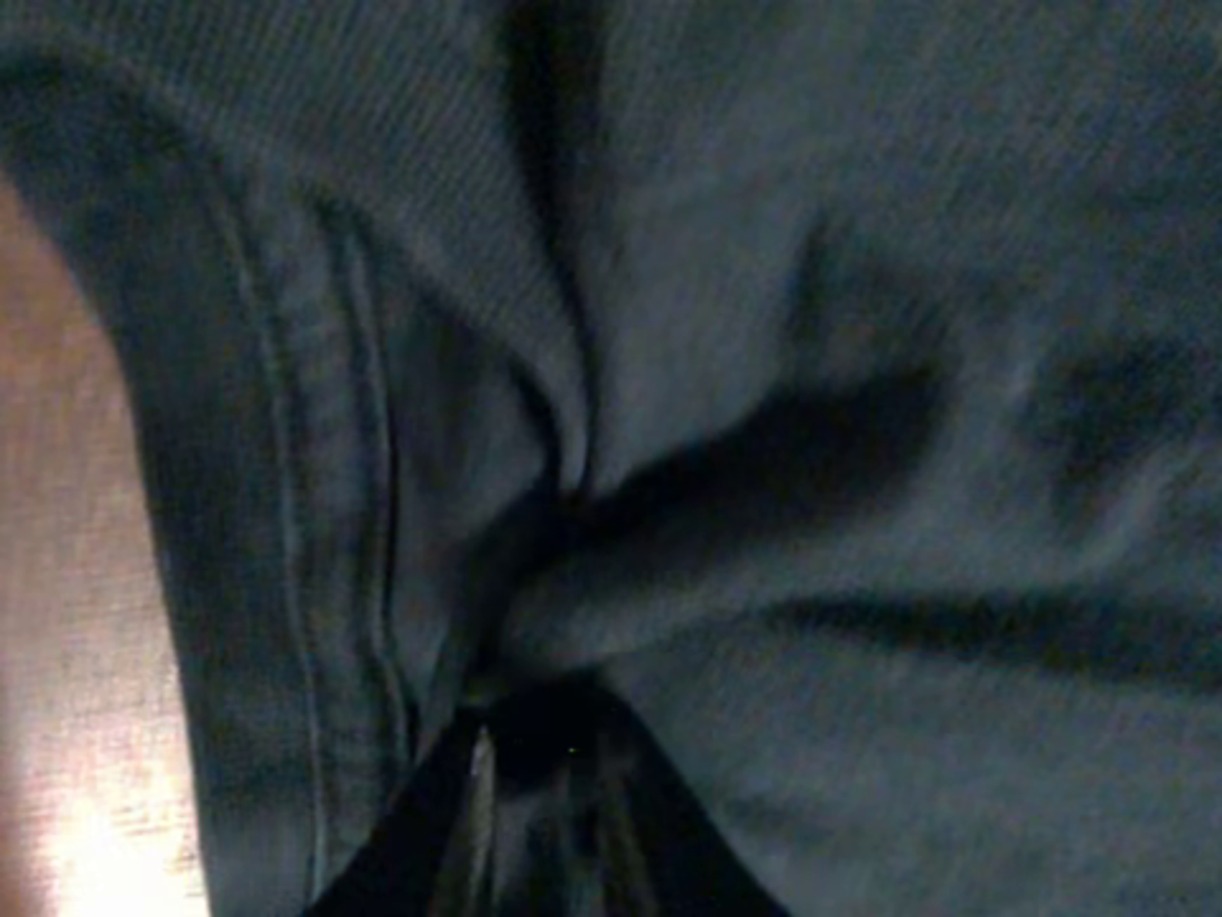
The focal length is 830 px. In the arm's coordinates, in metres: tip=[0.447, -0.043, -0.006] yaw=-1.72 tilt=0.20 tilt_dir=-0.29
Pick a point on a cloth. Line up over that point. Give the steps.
Cloth: pixel (744, 352)
Where the gripper would land: (544, 723)
Gap right in the picture ≈ 0.023 m
Gap up in the picture ≈ 0.044 m
Picture right, in the arm's axes = (cos(yaw), sin(yaw)) = (cos(-1.72), sin(-1.72)) = (-0.149, -0.989)
Picture up, in the arm's axes = (-sin(yaw), cos(yaw)) = (0.989, -0.149)
Move = gap right × picture right + gap up × picture up = 0.023 × (-0.149, -0.989) + 0.044 × (0.989, -0.149) = (0.040, -0.029) m
Target = tip + move = (0.447, -0.043) + (0.040, -0.029) = (0.487, -0.072) m
Distance to move = √(0.040² + (-0.029)²) = 0.049 m
Already lined up (within 0.02 m)? 0.049 ≥ 0.02, so no
